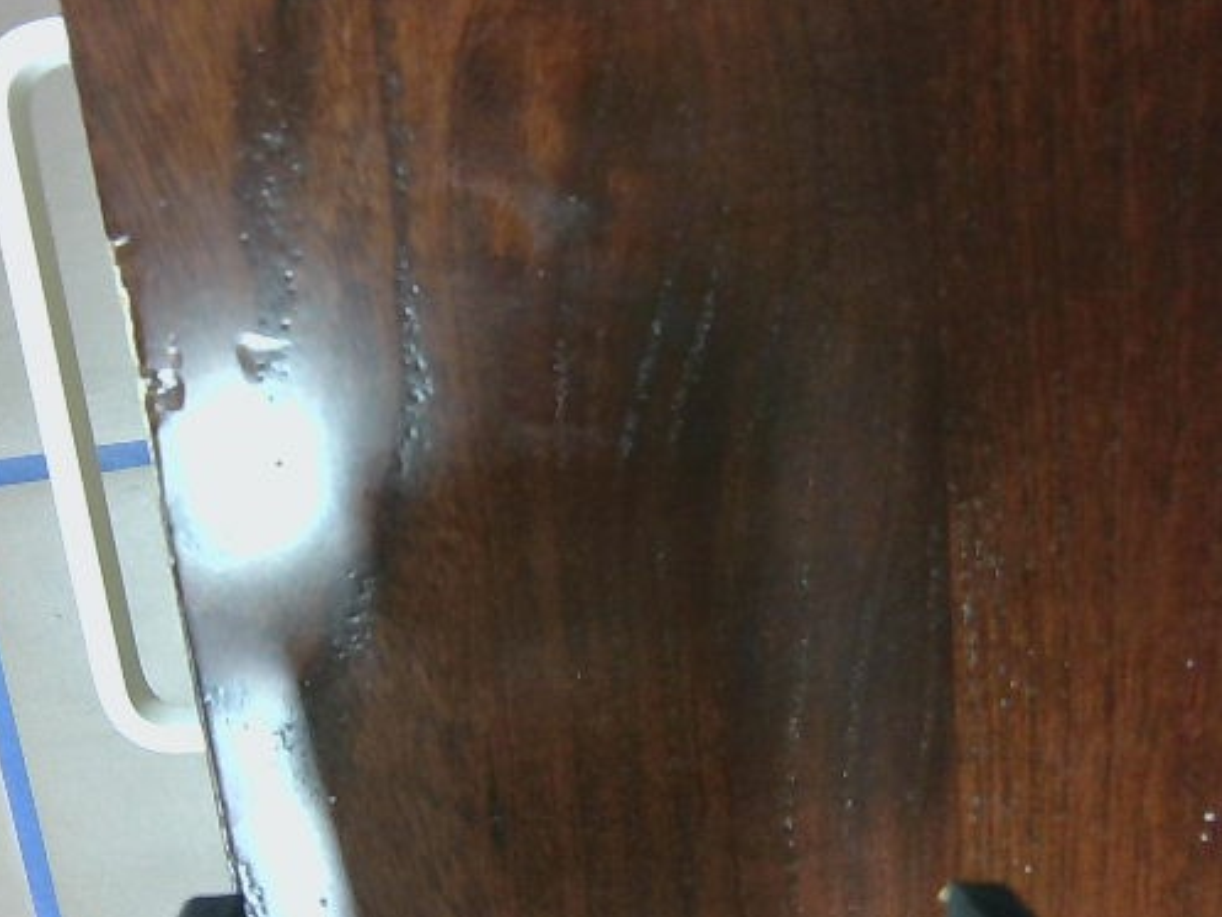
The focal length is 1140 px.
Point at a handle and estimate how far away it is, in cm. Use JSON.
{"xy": [33, 47], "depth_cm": 24.0}
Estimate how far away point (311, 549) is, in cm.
21.6
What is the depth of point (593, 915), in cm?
23.3
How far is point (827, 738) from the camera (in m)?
0.22
